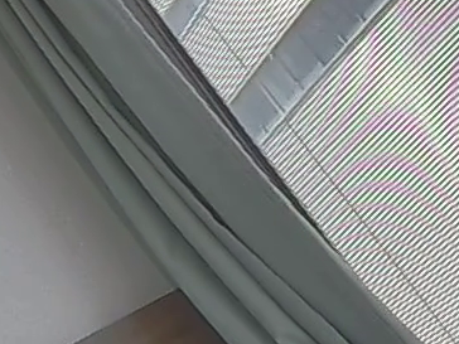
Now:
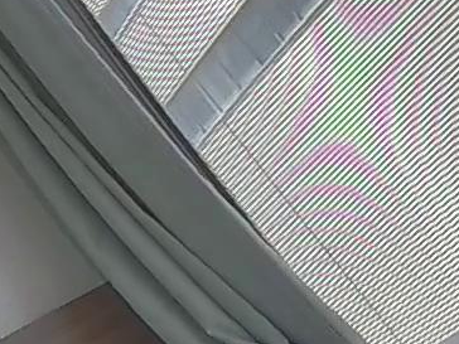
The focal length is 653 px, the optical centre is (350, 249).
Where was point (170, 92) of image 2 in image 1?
[235, 92]
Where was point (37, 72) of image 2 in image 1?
[104, 79]
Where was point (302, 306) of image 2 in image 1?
[368, 314]
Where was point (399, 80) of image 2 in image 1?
out of view
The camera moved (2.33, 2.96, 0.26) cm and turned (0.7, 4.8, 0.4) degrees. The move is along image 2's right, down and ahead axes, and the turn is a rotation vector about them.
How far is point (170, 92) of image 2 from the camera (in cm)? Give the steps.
In image 1: (235, 92)
Lens distortion: too large to triangulate
Depth ≈ 130.9 cm
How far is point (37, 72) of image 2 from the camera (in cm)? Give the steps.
In image 1: (104, 79)
Lens distortion: too large to triangulate
Depth ≈ 120.4 cm
